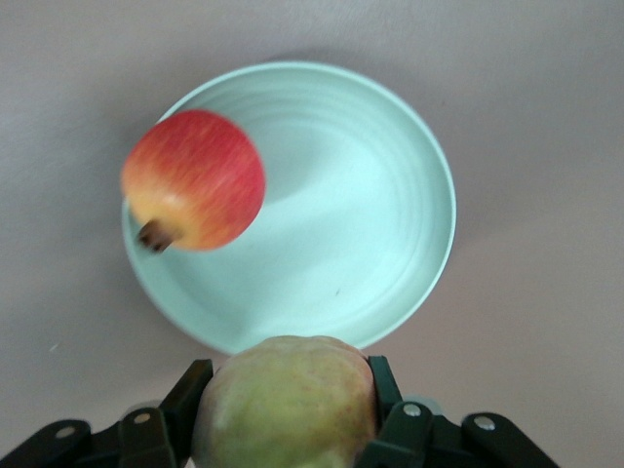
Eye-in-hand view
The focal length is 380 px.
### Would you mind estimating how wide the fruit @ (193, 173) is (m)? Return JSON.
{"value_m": 0.074}

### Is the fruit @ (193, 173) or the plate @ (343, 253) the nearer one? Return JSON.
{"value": "fruit"}

